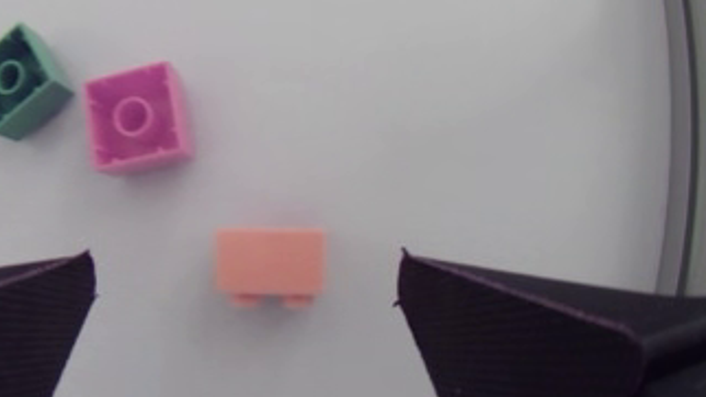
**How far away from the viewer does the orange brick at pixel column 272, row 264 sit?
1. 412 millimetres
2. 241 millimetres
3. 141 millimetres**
3.

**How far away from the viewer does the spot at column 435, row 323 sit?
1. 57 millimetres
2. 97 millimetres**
2.

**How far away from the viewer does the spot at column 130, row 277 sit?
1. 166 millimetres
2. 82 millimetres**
1.

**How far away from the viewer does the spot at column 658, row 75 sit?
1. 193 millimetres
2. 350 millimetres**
1.

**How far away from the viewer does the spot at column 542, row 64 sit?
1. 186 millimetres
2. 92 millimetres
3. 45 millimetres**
1.

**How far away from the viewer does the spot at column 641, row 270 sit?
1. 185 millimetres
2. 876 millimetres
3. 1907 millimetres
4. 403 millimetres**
1.

